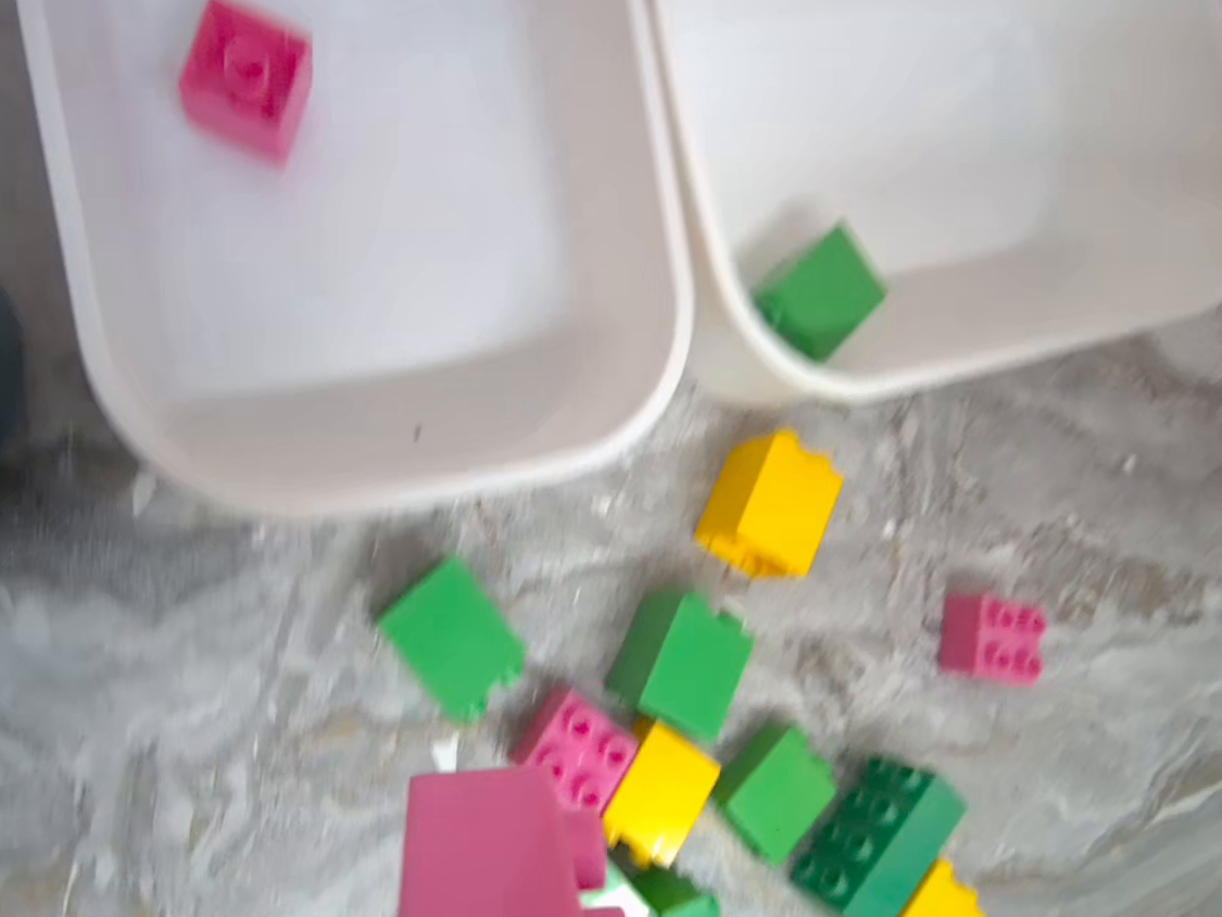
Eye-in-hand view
[request] Trimming a strip off just one side edge, which side, left or right, would you crop to cut out the pink brick at x=990, y=628 but keep the green lego at x=446, y=628?
[reply] right
[request] If the robot must leave behind whichever item appears nearer the bottom of the photo, which of the pink lego at x=244, y=85 or the green lego at x=446, y=628 does it take?
[reply] the pink lego
[request] If this photo were mirrored horizontally, would the pink brick at x=990, y=628 appear to the right or left of the green lego at x=446, y=628?
[reply] left
[request] Scanning the photo bottom row first and moving up, which gets encountered later, the pink lego at x=244, y=85 or the pink brick at x=990, y=628?
[reply] the pink lego
